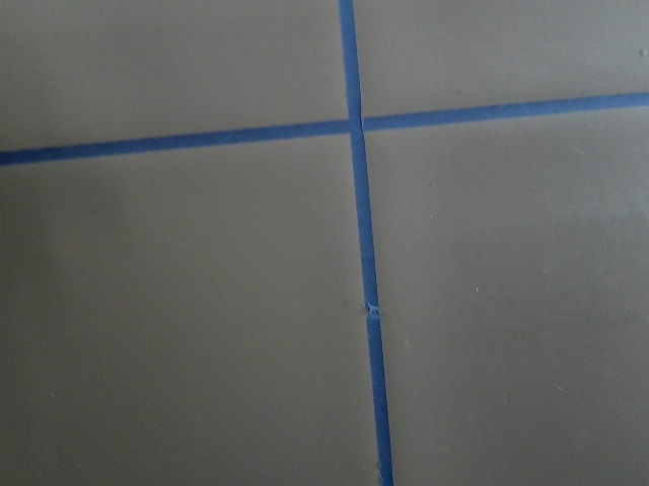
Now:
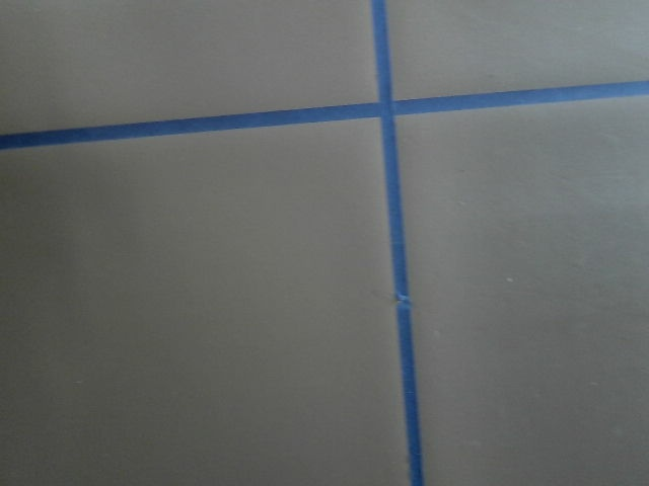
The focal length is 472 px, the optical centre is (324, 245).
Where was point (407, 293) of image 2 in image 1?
[377, 303]
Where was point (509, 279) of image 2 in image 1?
[477, 290]
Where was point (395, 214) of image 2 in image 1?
[366, 227]
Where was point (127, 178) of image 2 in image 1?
[105, 194]
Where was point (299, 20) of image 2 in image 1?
[270, 39]
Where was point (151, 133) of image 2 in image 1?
[127, 150]
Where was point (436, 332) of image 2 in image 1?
[406, 341]
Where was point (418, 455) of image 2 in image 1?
[389, 460]
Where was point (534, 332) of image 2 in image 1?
[502, 341]
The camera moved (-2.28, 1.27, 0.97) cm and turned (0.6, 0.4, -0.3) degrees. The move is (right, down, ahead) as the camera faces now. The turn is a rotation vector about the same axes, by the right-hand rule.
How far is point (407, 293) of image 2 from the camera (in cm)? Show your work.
In image 1: (377, 303)
Lens distortion: small
With the camera's turn undone = (377, 303) rotated by (-0.6, -0.4, 0.3) degrees = (373, 308)
Parallax in x = 373 − 407 = -34 px
Pixels from centre = 373 − 324 = 49 px
Depth = (focal length × move right − pixels from centre × move ahead) / parallax = (472 × (-2.28) − 49 × 0.97) / (-34) = (-1076.16 − 47.53) / (-34) = -1123.69 / (-34) = 33.0 cm
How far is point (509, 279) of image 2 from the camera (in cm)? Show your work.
In image 1: (477, 290)
Lens distortion: small
With the camera's turn undone = (477, 290) rotated by (-0.6, -0.4, 0.3) degrees = (473, 296)
Parallax in x = 473 − 509 = -36 px
Pixels from centre = 473 − 324 = 149 px
Depth = (focal length × move right − pixels from centre × move ahead) / parallax = (472 × (-2.28) − 149 × 0.97) / (-36) = (-1076.16 − 144.53) / (-36) = -1220.69 / (-36) = 33.9 cm
